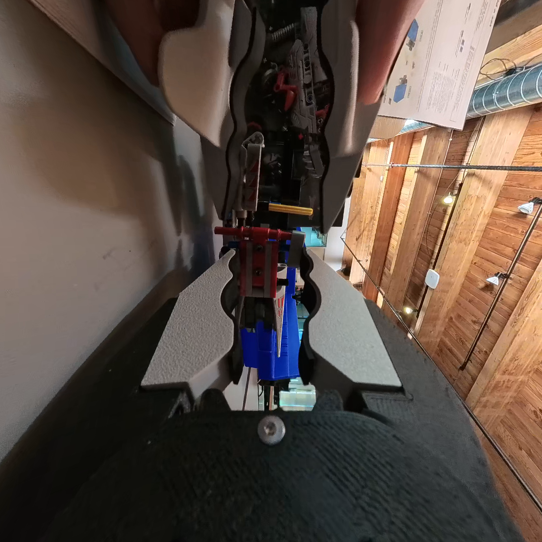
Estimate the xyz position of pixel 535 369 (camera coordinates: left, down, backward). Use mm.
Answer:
(-2754, 1020, -2364)

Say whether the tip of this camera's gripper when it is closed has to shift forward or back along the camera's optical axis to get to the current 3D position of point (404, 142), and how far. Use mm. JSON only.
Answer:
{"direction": "forward", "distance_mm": 4580}

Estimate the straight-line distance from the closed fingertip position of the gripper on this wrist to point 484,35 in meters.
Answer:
0.677

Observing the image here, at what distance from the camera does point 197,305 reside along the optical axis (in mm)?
88

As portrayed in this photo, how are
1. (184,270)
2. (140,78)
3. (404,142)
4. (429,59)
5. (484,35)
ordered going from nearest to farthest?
(140,78) → (184,270) → (429,59) → (484,35) → (404,142)

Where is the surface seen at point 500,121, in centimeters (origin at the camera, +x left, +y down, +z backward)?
(-251.9, -164.1, -250.0)

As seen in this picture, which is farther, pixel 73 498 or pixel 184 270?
pixel 184 270

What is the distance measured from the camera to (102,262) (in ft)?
0.258

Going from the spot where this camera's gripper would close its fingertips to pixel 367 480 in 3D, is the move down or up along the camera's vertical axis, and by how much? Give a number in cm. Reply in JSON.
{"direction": "down", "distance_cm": 5.4}

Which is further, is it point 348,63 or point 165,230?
point 165,230

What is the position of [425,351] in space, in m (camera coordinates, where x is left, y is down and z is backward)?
(-2.562, 1.334, -3.776)

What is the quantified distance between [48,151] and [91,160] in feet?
0.046

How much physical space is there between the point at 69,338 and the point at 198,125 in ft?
0.300

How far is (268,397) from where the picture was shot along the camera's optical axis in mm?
2849

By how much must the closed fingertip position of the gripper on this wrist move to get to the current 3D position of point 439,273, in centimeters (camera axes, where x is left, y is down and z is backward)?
(-247.6, 5.8, -318.5)

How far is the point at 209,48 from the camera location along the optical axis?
0.087 m

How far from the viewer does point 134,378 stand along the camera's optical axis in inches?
2.48

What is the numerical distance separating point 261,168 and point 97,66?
7.20 inches

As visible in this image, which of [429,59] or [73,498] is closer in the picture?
[73,498]

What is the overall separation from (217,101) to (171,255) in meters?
0.079

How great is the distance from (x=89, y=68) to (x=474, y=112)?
11.289 feet

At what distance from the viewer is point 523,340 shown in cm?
223.4

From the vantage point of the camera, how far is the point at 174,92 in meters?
0.082

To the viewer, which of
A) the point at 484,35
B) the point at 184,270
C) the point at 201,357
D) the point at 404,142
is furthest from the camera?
the point at 404,142

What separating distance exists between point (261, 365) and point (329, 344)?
0.330 m

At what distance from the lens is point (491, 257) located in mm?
2898

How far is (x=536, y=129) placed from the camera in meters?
2.412
